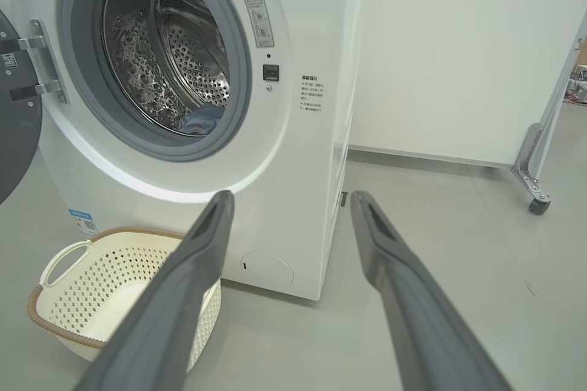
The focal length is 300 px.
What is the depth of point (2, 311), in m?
0.550
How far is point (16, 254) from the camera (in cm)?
68.5
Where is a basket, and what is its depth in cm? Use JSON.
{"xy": [79, 305], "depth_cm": 51.1}
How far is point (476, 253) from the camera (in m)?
0.686
